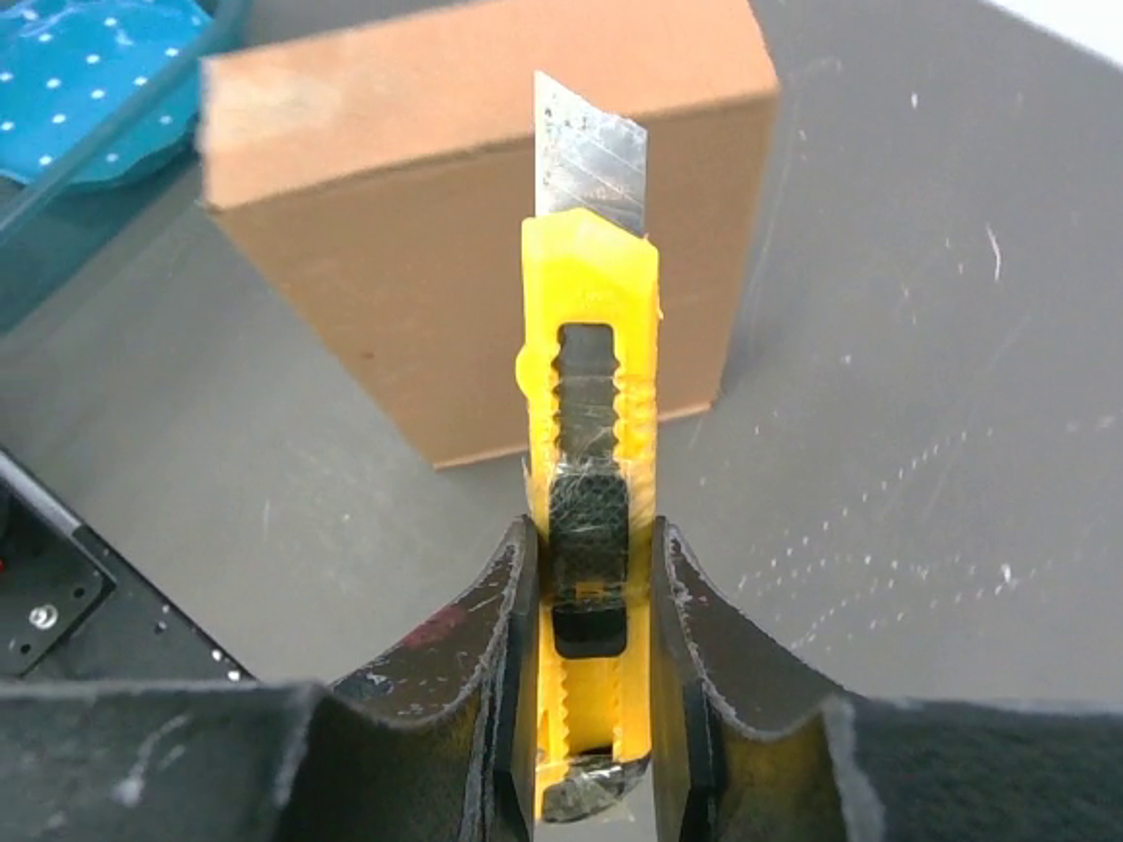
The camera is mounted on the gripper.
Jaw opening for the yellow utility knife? approximately 2.2cm
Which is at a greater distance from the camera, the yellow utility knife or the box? the box
